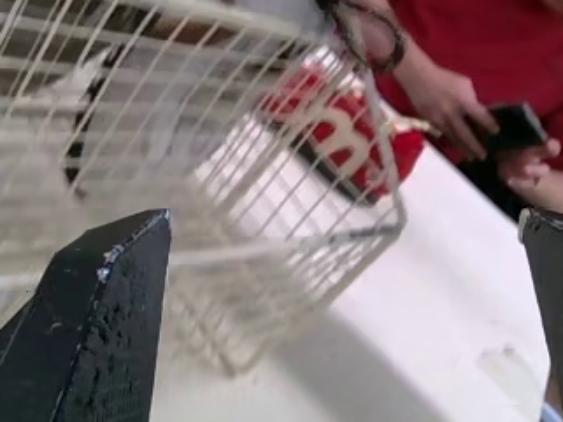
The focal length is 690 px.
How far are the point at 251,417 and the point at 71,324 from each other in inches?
9.50

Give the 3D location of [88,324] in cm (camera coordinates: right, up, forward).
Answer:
(-1.9, -1.1, 6.9)

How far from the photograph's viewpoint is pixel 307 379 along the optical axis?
0.338m

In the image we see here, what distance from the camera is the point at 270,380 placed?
1.054 feet

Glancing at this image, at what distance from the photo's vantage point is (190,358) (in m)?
0.298

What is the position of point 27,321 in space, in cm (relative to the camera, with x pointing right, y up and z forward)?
(-2.6, -1.1, 7.1)

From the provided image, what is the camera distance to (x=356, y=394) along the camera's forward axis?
0.353m

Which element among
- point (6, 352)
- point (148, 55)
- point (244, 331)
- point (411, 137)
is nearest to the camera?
point (6, 352)

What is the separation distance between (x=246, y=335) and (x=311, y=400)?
0.140ft

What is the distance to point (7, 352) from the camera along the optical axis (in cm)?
6.8

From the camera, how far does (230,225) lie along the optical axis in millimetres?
367

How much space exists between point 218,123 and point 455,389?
0.239 meters

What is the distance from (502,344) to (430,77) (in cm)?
58.4

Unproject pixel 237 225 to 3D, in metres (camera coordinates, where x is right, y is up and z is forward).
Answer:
(-0.023, -0.007, 0.370)

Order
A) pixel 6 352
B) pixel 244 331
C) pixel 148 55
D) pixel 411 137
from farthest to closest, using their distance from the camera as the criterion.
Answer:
pixel 411 137 → pixel 244 331 → pixel 148 55 → pixel 6 352

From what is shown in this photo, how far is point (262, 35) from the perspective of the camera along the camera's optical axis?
0.232m

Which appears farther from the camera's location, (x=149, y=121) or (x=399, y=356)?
(x=399, y=356)

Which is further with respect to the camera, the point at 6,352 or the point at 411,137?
the point at 411,137

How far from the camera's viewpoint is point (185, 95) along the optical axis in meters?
0.254

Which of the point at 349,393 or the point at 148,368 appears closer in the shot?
the point at 148,368

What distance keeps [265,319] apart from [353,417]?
0.208 feet

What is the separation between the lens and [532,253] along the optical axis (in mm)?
104

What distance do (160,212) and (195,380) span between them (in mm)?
204
